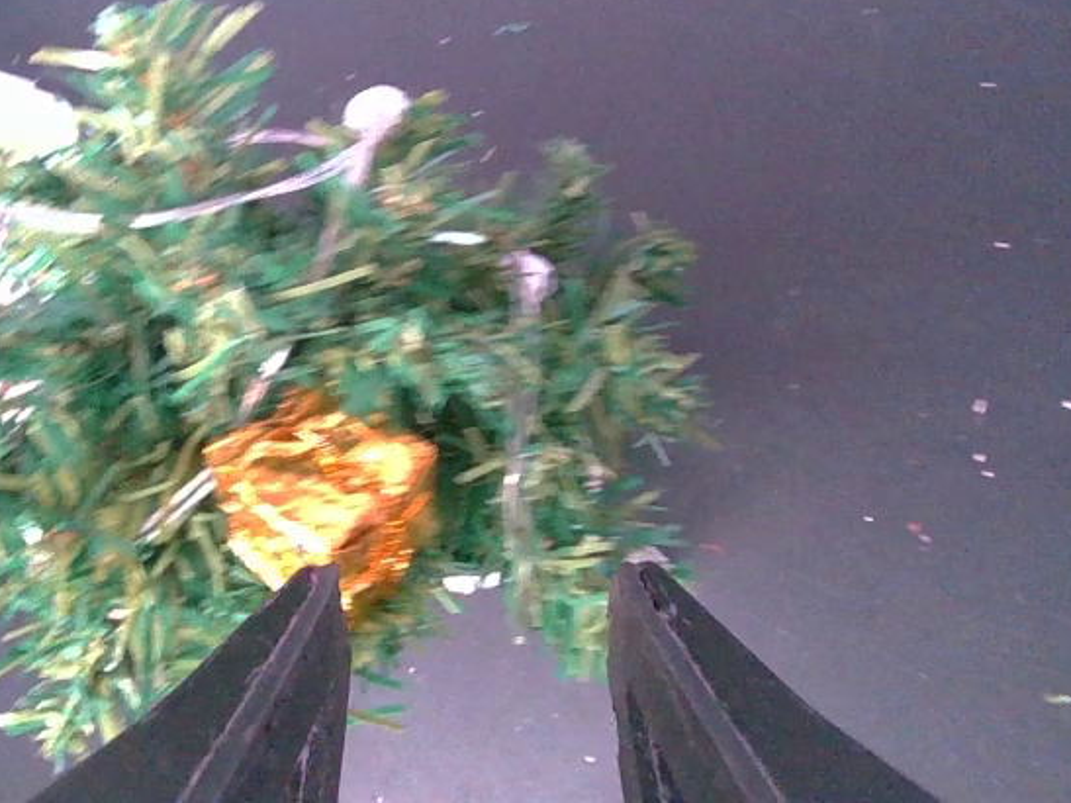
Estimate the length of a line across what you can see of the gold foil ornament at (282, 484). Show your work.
Real size ~ 4.5 cm
Endpoints: (204, 450), (417, 545)
Size in the image = sqrt((417 - 204)**2 + (545 - 450)**2) = 233 px
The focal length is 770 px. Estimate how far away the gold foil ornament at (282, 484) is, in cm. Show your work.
Distance = focal length * real size / size in the image = 770 * 4.5 / 233 = 14.9 cm
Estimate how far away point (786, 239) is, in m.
0.36
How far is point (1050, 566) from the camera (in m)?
0.29
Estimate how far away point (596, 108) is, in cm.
41.3
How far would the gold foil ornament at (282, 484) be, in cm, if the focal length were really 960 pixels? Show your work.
Distance = focal length * real size / size in the image = 960 * 4.5 / 233 = 18.5 cm
